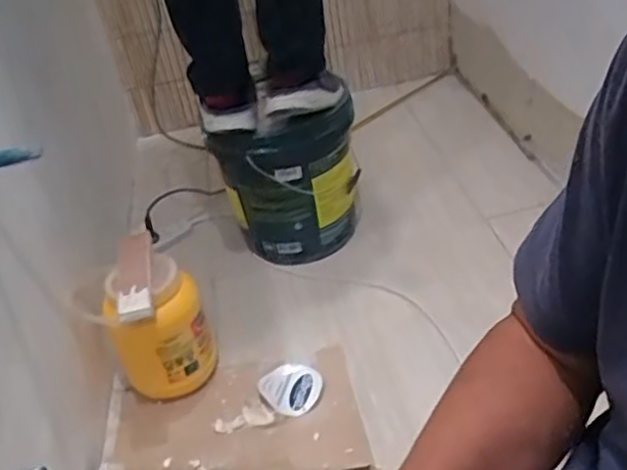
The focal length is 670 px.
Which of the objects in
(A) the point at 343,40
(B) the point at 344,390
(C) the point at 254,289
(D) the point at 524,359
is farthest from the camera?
(A) the point at 343,40

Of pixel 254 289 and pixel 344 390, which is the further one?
pixel 254 289

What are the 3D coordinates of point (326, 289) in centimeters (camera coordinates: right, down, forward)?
(2.6, 11.0, 135.5)

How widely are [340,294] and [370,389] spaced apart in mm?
255

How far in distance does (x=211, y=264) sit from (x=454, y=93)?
2.845 ft

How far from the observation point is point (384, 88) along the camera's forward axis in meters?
2.063

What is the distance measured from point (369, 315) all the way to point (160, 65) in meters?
1.025

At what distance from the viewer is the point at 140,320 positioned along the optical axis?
1.031 m

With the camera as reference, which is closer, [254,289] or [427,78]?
[254,289]

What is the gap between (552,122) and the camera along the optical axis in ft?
5.096

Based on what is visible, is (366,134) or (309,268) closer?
(309,268)

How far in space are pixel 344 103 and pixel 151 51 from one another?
2.626ft

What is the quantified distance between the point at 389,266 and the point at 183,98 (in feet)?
3.328

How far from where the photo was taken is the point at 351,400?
111.5 cm

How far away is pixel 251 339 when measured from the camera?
1.232 metres

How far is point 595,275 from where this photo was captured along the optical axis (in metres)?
0.361

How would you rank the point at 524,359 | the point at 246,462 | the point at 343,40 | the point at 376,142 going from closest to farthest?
the point at 524,359, the point at 246,462, the point at 376,142, the point at 343,40

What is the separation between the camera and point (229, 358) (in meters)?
1.201

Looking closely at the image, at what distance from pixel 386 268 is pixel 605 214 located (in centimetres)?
107.1

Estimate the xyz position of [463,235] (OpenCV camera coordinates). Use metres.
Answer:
(0.329, 0.001, 1.475)

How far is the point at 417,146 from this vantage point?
5.591ft

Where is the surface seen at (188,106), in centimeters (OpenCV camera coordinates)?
(-40.4, -41.4, 216.5)

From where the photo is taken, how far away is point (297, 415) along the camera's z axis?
108.7 centimetres
